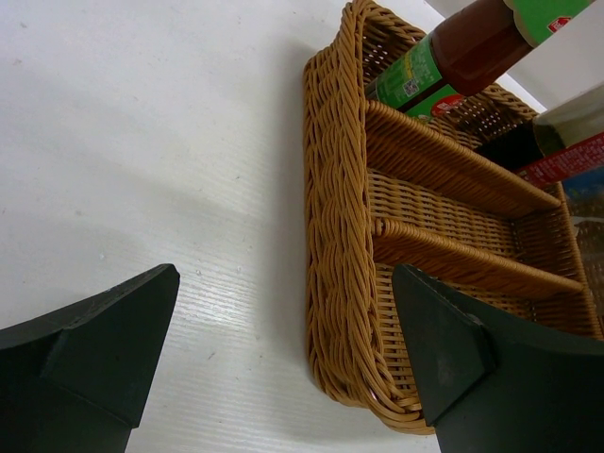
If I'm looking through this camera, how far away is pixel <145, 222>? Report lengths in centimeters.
20.1 centimeters
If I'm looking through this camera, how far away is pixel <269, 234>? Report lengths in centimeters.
24.1 centimeters
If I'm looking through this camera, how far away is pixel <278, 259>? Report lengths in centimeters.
23.9 centimeters
